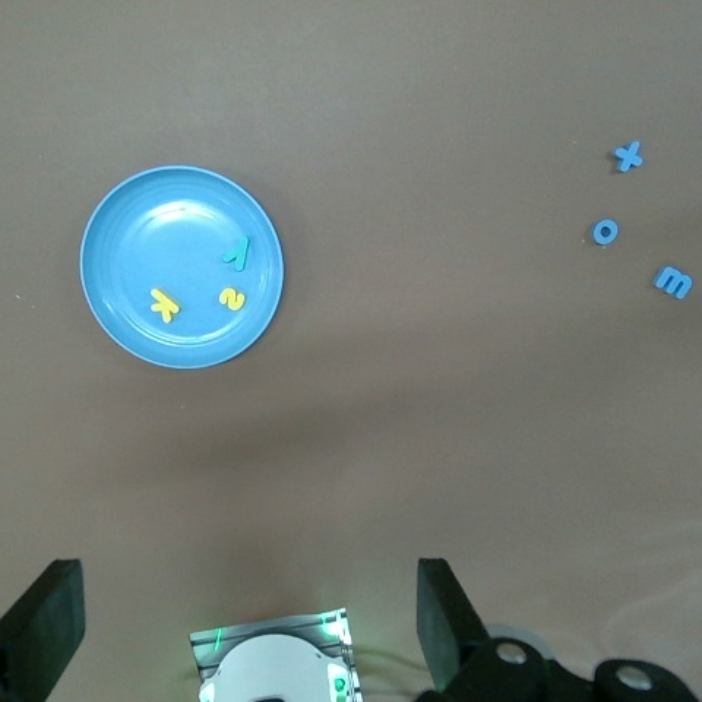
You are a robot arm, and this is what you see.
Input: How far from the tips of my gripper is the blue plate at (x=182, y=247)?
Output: Around 0.444 m.
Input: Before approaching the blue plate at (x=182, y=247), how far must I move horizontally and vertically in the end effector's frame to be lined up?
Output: Left 0.096 m; up 0.135 m.
